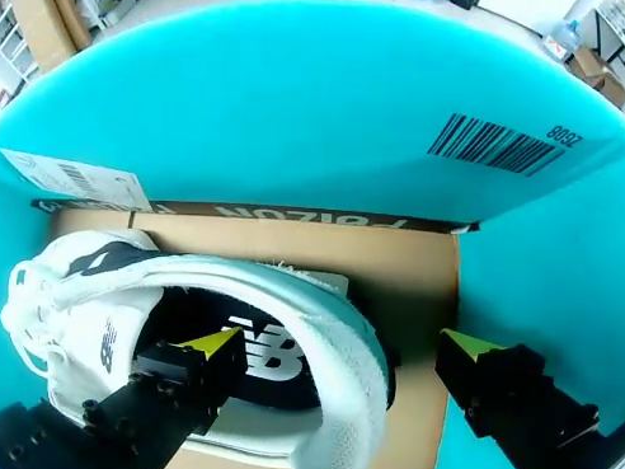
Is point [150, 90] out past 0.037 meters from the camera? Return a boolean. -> true
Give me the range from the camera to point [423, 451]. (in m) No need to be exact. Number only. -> 0.14
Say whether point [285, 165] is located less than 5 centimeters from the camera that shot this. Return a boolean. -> false
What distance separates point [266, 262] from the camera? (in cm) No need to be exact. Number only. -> 17
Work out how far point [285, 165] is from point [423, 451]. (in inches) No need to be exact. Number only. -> 8
